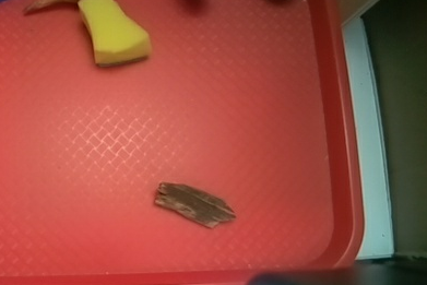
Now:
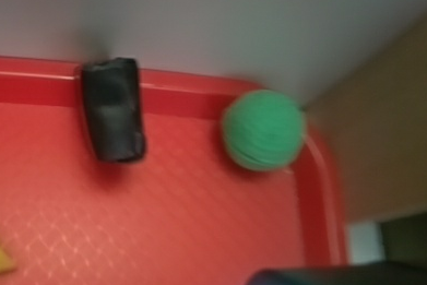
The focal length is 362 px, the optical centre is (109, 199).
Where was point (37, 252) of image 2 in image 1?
[159, 50]
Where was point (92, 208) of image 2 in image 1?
[187, 25]
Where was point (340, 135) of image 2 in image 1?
out of view
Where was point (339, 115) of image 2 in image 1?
out of view
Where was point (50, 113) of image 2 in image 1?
out of view
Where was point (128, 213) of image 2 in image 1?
[208, 27]
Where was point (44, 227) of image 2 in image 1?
[161, 37]
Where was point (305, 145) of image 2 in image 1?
out of view
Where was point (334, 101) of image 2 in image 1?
out of view
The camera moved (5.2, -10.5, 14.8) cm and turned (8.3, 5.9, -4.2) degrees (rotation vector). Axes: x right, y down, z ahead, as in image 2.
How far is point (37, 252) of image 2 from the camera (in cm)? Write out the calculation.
Match in image 1: (159, 50)
Lens distortion: small
Without the rotation = (159, 50) rotated by (-8.3, -5.9, 4.2) degrees = (128, 112)
Shift in y = 112 - 252 = -140 px
Pixels from centre = 112 - 199 = -87 px
Depth = (focal length · move down - pixels from centre · move ahead) / shift = (362 · (-10.5) - (-87) · 14.8) / (-140) = (-3801 - (-1287.6)) / (-140) = -2513.4 / (-140) = 18.0 cm
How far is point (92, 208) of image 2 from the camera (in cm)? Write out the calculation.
Match in image 1: (187, 25)
Lens distortion: small
Without the rotation = (187, 25) rotated by (-8.3, -5.9, 4.2) degrees = (155, 92)
Shift in y = 92 - 208 = -116 px
Pixels from centre = 92 - 199 = -107 px
Depth = (focal length · move down - pixels from centre · move ahead) / shift = (362 · (-10.5) - (-107) · 14.8) / (-116) = (-3801 - (-1583.6)) / (-116) = -2217.4 / (-116) = 19.1 cm
